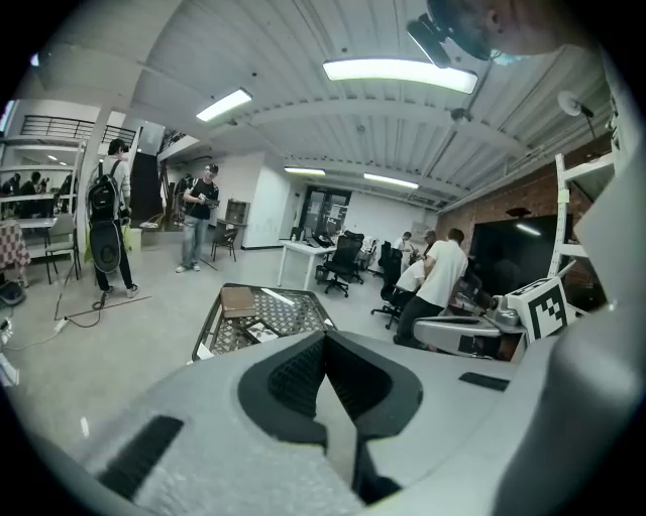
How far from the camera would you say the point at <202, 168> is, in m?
Approx. 4.136 m
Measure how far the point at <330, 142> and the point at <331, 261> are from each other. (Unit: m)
Approx. 2.494 m
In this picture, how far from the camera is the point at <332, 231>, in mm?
Approx. 3745 mm
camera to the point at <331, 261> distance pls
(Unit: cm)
Approx. 295.3 cm
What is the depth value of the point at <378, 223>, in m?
Approx. 4.822 m
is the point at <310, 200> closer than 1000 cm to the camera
Yes
